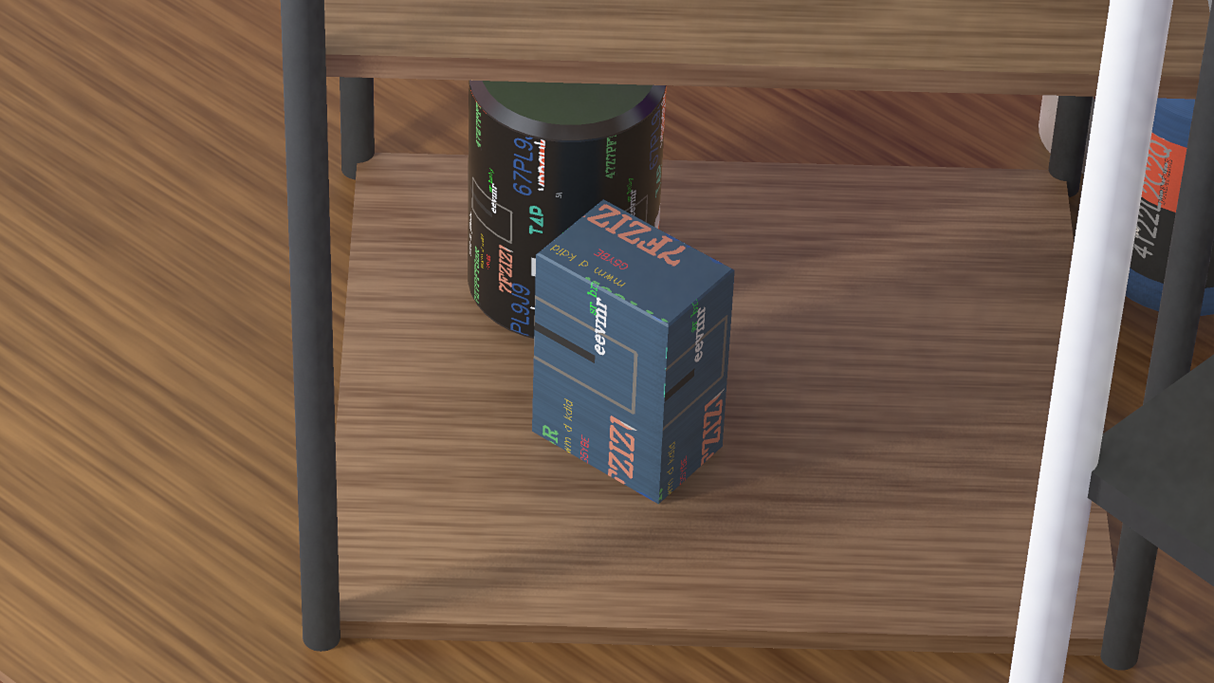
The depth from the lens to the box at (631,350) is 1.42 m.
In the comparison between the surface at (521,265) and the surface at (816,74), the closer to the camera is the surface at (816,74).
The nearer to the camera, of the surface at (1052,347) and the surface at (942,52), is the surface at (942,52).
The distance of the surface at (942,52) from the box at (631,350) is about 0.22 m.
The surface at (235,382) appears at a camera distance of 1.52 m.
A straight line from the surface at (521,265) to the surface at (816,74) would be 0.28 m long.
